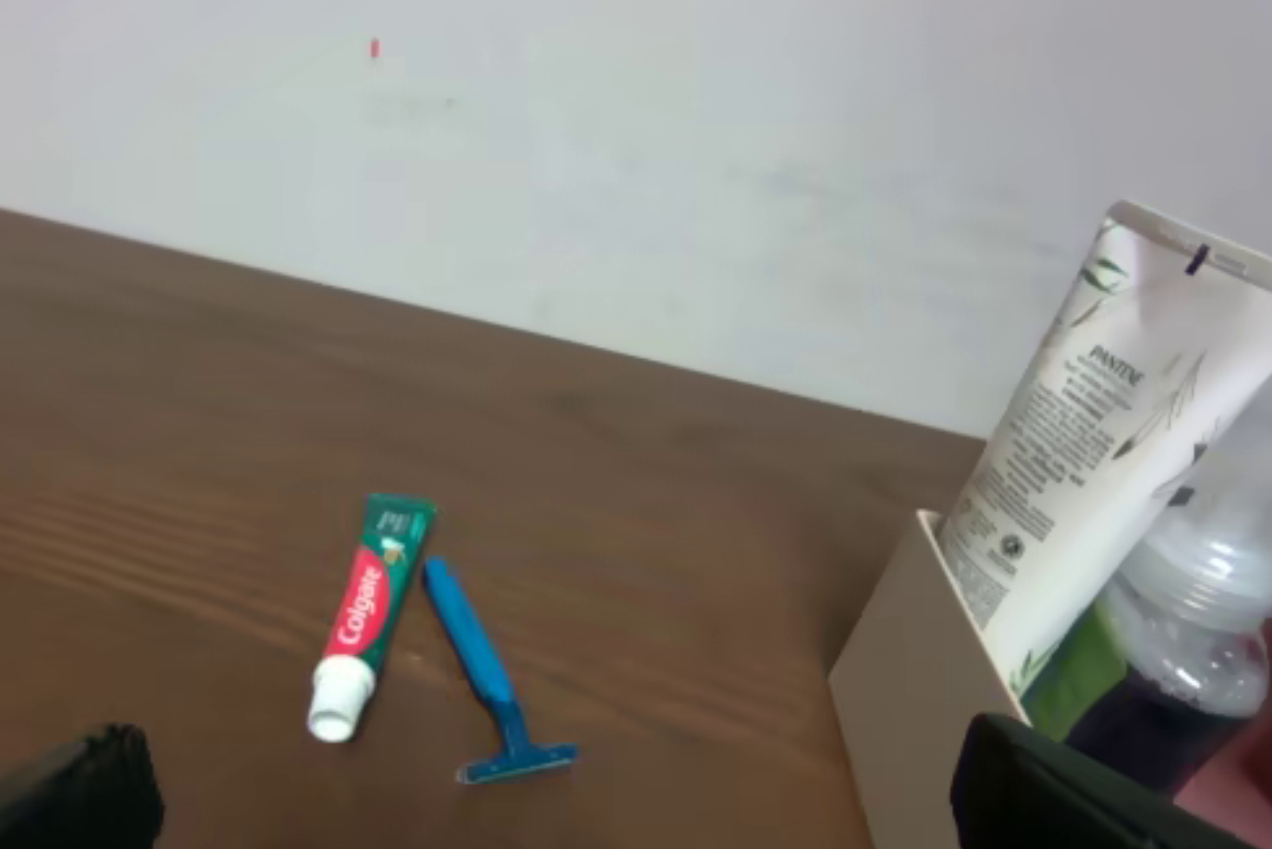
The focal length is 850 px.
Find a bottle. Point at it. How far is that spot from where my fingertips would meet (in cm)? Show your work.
Where the fingertips would meet: pixel (529, 763), depth ≈ 9.5 cm
Bottle: pixel (1148, 686), depth ≈ 25.5 cm
Forward = object depth − fingertip depth = 25.5 − 9.5 = 16.0 cm
Right of the fingertips ≈ 18.8 cm
Down from the fingertips ≈ 3.4 cm
Total distance = √(forward² + right² + down²) = √(16.0² + 18.8² + 3.4²) = 24.9 cm
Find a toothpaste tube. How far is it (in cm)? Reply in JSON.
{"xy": [401, 515], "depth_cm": 38.8}
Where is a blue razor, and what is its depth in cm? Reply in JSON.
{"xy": [525, 756], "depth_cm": 29.3}
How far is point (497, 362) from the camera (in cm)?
57.0
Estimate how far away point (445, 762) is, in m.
0.29
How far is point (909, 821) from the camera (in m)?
0.27
